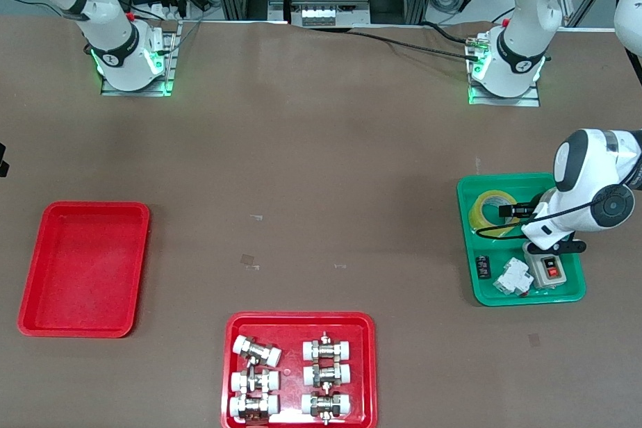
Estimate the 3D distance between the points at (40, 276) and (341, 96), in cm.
89.8
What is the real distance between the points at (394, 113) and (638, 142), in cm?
62.1
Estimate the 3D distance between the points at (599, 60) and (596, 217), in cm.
83.7
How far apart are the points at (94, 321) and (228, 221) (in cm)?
39.1
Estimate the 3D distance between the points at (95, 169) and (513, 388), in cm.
115.9
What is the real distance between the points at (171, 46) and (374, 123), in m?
0.634
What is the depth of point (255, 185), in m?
1.178
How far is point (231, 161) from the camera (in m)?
1.201
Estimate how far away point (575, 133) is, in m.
0.777
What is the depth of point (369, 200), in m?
1.163
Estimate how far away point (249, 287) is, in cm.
108.8
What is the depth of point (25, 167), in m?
1.195
